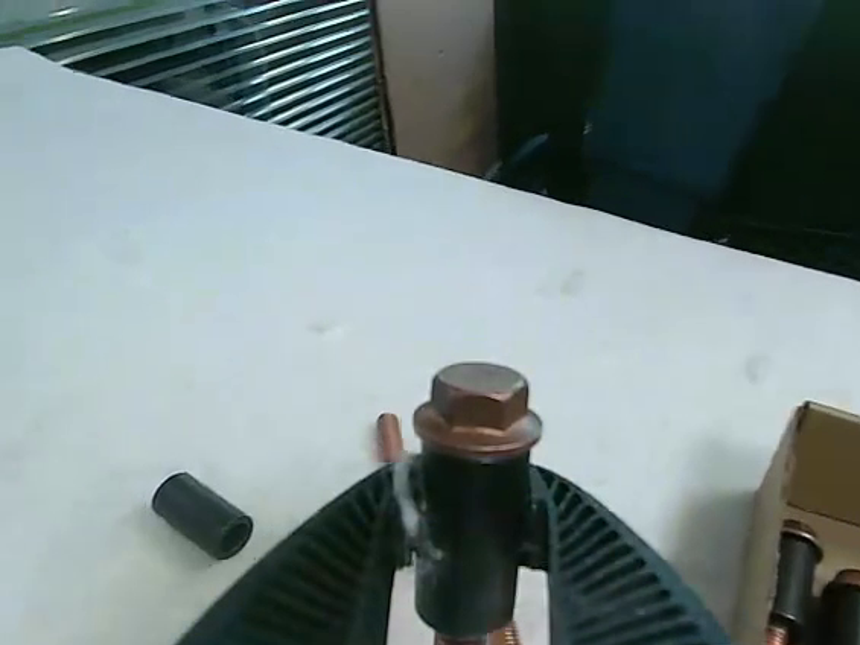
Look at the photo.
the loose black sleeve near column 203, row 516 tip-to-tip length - 1.5 in
